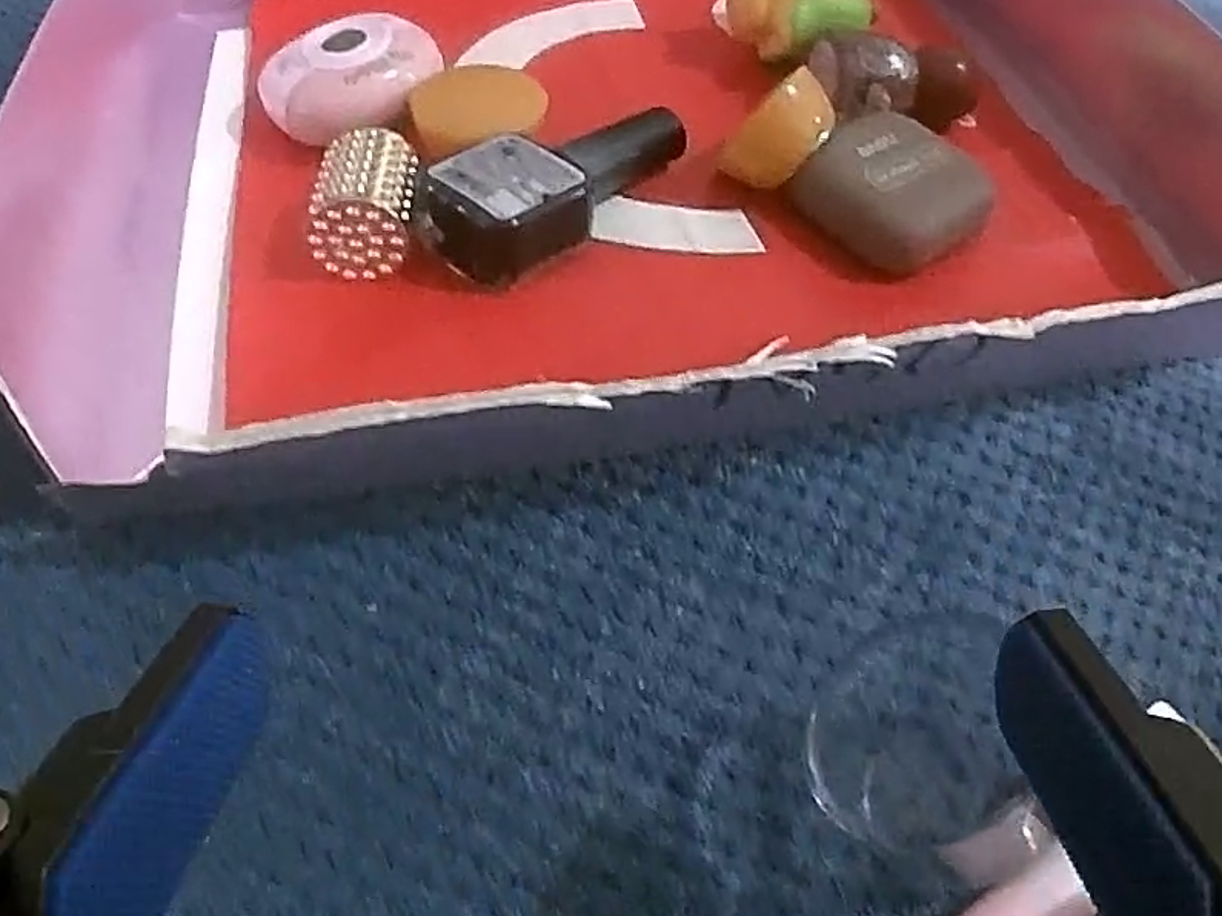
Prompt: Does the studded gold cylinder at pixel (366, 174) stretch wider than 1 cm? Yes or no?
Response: yes

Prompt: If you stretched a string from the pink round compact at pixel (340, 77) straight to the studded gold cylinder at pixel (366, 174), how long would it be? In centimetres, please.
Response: approx. 4.8 cm

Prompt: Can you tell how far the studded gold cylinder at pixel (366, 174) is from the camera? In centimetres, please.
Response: approx. 21.5 cm

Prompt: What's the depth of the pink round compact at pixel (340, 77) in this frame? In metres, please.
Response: approx. 0.244 m

